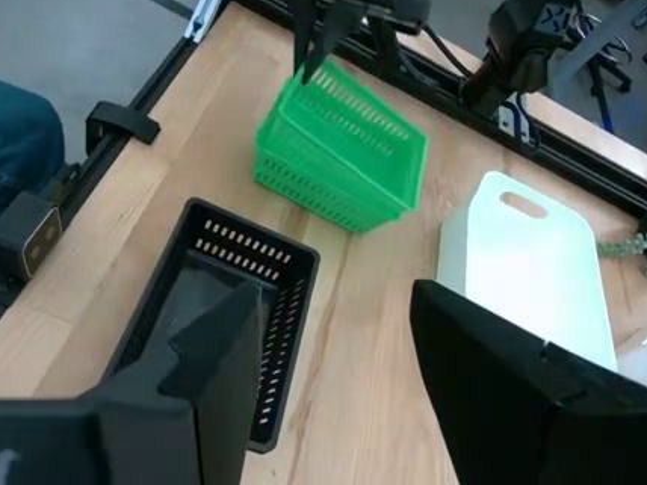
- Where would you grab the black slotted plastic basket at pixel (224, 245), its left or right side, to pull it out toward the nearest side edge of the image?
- left
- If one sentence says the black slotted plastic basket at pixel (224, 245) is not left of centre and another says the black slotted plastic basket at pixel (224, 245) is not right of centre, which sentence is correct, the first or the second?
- the second
